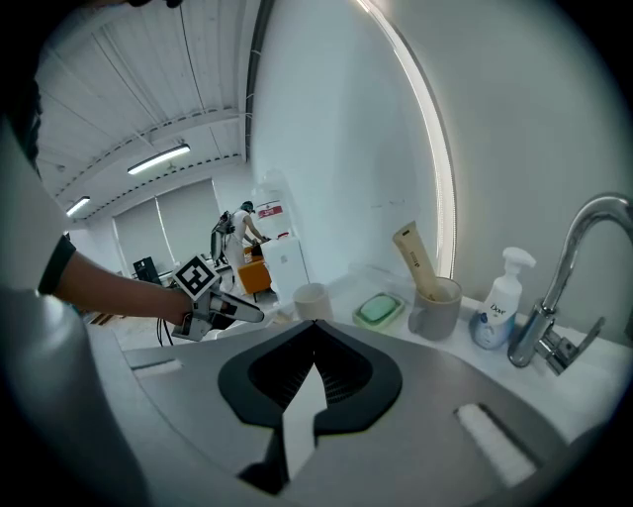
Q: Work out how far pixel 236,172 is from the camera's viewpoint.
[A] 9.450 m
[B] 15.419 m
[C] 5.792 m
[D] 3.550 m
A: [D]
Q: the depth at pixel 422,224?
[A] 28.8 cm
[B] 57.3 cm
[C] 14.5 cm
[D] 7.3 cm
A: [A]
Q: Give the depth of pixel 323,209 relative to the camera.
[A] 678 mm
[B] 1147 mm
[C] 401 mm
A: [A]
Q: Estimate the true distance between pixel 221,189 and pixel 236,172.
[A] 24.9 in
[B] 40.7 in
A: [A]
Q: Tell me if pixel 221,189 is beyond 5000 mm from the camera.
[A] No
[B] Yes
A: [A]
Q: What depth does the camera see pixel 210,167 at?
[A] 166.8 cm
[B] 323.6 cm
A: [B]
